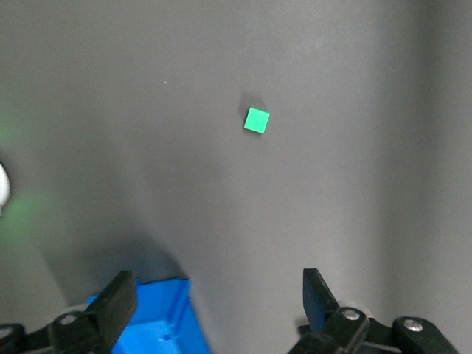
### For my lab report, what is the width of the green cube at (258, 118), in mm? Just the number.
35

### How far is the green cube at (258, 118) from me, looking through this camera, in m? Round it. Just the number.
0.48

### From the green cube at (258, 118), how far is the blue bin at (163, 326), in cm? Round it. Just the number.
39

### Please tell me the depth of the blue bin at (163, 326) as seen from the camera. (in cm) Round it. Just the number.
48

